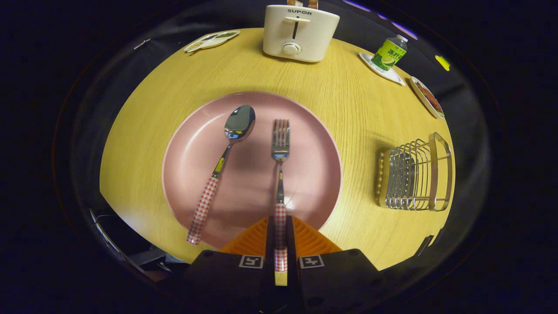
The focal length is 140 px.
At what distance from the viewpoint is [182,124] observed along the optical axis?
0.143 m

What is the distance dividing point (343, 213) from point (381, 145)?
136 mm

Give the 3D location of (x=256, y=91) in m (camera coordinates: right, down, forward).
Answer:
(-0.034, -0.102, 0.156)

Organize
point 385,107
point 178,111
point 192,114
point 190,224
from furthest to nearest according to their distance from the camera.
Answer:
1. point 385,107
2. point 178,111
3. point 192,114
4. point 190,224

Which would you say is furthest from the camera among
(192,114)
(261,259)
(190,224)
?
(192,114)

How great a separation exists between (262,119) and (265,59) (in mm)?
181

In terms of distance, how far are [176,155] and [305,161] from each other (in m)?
0.164

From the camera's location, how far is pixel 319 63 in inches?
8.86

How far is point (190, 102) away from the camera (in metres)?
0.182

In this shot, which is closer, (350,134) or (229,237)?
(229,237)

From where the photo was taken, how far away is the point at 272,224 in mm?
122

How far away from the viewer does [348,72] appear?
22.7 cm

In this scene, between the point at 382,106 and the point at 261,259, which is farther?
the point at 382,106

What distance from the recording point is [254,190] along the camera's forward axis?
15.6cm

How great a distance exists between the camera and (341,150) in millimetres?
181

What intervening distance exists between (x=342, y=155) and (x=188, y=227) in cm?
22.0

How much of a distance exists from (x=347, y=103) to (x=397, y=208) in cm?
20.0

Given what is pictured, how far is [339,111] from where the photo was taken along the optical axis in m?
0.196

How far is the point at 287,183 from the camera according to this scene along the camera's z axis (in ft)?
0.524

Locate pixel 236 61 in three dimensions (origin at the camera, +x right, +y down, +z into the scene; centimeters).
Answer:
(-9.6, -24.1, 21.1)

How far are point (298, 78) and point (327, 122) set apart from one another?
11.0cm

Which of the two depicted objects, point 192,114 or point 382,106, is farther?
point 382,106

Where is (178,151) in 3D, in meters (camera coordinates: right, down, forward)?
(-0.134, -0.017, 0.148)
